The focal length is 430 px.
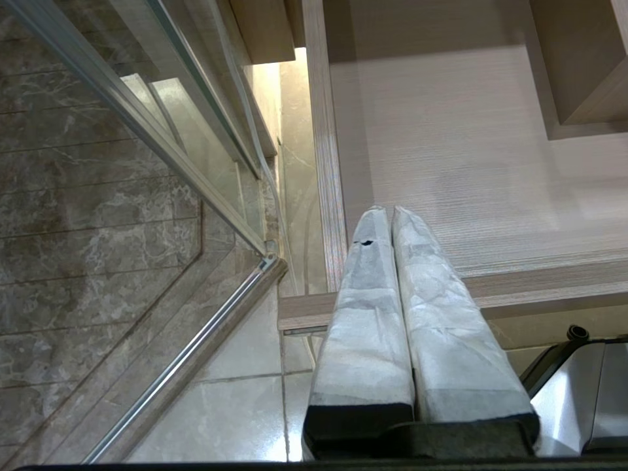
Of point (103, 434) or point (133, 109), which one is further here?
point (103, 434)

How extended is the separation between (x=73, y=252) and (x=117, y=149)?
4.17 inches

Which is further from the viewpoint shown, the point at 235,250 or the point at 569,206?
the point at 235,250

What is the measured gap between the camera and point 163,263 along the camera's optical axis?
1.287 ft

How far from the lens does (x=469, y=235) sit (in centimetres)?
25.7

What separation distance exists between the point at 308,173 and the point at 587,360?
287mm

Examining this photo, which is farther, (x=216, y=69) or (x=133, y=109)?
(x=216, y=69)

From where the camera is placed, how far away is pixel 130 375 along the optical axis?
363mm

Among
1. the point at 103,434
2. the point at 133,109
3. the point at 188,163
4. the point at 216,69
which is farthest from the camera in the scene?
the point at 103,434

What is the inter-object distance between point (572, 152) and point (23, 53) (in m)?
0.52

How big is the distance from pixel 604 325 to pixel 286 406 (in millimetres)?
283

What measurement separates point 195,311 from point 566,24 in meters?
0.34

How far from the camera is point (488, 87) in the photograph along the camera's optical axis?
0.28 m

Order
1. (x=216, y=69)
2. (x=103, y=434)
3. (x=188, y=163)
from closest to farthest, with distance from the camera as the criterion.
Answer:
(x=188, y=163)
(x=216, y=69)
(x=103, y=434)

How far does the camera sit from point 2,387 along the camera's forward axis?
0.37m

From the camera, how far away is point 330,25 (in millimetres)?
298

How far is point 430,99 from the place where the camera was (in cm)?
28.3

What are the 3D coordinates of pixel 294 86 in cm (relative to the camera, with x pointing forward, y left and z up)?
(45.2, 2.0, 15.6)

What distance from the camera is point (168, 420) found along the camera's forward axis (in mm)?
362

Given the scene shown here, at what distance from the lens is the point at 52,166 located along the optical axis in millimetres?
427

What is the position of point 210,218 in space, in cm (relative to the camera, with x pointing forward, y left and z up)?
(40.5, 9.5, 1.5)

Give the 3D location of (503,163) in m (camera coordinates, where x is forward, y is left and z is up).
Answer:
(0.266, -0.122, 0.047)

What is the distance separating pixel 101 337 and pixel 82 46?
0.29 metres
